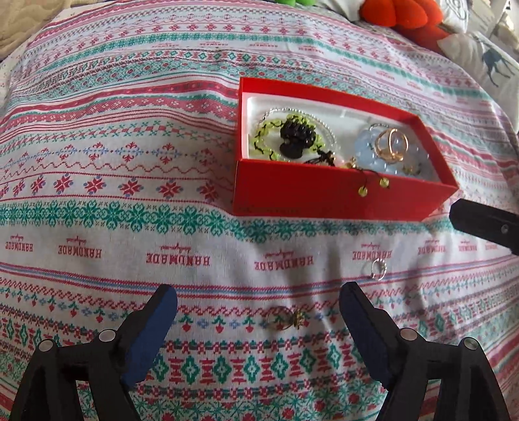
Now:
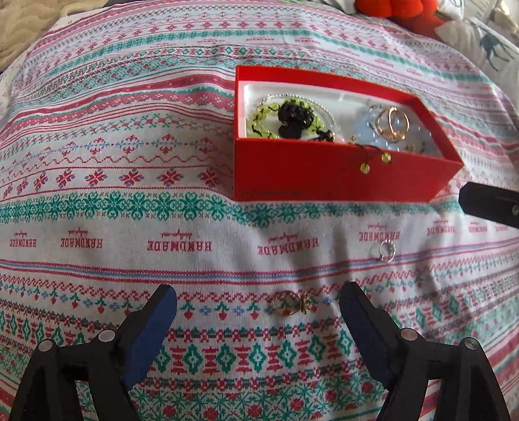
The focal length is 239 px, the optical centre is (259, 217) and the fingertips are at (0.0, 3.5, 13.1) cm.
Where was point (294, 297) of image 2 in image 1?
[287, 312]
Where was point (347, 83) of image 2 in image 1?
[349, 100]
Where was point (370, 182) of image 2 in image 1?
[366, 201]
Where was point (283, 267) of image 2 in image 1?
[278, 283]
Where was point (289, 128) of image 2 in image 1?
[291, 145]
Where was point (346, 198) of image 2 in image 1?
[342, 216]
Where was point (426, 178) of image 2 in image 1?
[420, 200]
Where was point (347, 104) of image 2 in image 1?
[348, 120]
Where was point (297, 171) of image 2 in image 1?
[296, 191]
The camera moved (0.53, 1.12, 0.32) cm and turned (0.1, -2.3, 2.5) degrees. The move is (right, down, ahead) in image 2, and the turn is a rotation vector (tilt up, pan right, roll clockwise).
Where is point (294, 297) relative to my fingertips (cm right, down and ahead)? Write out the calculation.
In image 1: (287, 312)
Lens distortion: too large to triangulate
Estimated depth ≈ 13.8 cm
Right of the camera ≈ 2.1 cm
Down from the camera ≈ 4.9 cm
From the fingertips = (right, down, depth) − fingertips = (2.1, 4.9, 13.8) − (0.0, 3.5, 13.1) = (2.1, 1.4, 0.7) cm
Between the fingers? maybe
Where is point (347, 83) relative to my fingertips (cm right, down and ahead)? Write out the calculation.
In image 1: (349, 100)
Lens distortion: too large to triangulate
Estimated depth ≈ 17.7 cm
Right of the camera ≈ 7.8 cm
Down from the camera ≈ -11.9 cm
From the fingertips = (right, down, depth) − fingertips = (7.8, -11.9, 17.7) − (0.0, 3.5, 13.1) = (7.8, -15.4, 4.6) cm
Between the fingers? no
